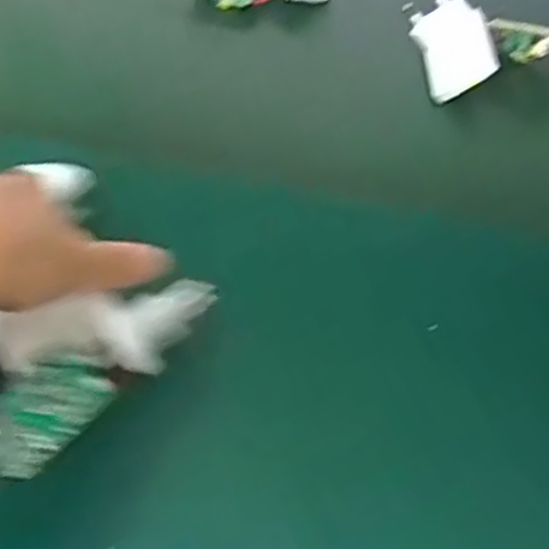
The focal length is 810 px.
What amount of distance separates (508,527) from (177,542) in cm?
19.4

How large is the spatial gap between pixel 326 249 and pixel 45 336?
0.206 meters

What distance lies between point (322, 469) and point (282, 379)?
0.196 ft

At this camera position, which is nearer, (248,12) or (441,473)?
(441,473)

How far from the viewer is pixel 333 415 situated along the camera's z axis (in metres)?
0.507

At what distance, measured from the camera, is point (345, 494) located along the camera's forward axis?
1.641ft

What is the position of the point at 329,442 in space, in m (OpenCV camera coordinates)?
(0.034, 0.104, 0.506)

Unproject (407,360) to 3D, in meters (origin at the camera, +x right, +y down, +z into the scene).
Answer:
(0.080, 0.052, 0.494)

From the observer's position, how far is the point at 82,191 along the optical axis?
0.410 m

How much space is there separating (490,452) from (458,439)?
0.019 m

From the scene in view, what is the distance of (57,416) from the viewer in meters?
0.351

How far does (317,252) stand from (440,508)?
0.549 ft

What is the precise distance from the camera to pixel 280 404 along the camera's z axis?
0.514 metres

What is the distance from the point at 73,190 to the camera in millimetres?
406

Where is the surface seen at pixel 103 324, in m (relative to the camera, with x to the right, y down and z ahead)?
(-0.075, 0.022, 0.352)

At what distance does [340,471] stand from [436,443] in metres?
0.061

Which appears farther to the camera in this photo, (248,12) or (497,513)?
(248,12)

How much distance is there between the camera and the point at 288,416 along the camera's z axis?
20.16 inches

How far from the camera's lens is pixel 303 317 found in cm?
51.4

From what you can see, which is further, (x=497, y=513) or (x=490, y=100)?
(x=490, y=100)

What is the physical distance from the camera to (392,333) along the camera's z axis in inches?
19.57
